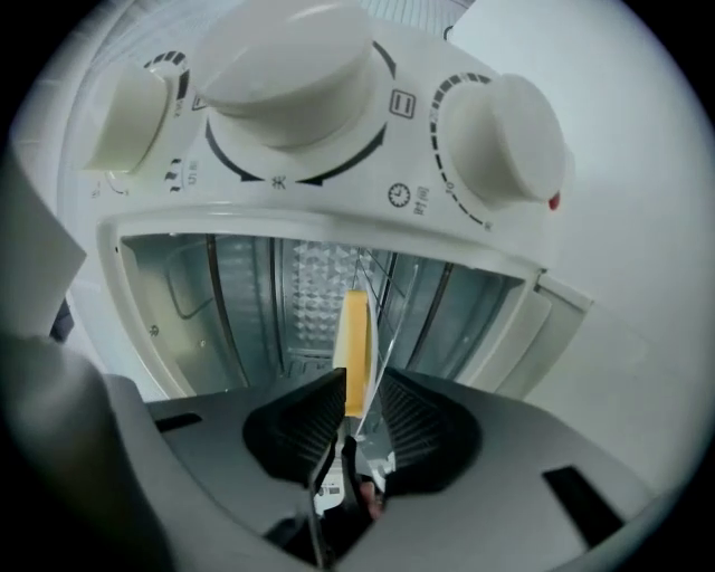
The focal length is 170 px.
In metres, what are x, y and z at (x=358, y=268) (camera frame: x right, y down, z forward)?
(-0.003, -0.028, 0.300)

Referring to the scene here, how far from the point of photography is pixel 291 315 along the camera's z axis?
314 mm

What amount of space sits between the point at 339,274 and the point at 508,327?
0.845 feet

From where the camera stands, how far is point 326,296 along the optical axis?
0.318 metres

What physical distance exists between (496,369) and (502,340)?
1.26 inches

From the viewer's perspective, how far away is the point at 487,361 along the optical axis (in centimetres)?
10.5

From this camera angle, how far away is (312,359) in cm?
35.0

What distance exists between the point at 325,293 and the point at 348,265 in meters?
0.069

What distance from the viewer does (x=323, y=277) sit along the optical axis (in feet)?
0.986

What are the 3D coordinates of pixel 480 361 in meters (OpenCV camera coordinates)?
(0.095, 0.060, 0.109)

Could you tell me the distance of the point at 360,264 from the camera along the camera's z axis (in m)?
0.297

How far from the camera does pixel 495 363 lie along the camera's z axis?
104mm

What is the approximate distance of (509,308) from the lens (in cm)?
9.0

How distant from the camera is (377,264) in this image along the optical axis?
0.292 meters

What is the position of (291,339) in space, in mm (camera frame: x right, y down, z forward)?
(-147, 116, 336)
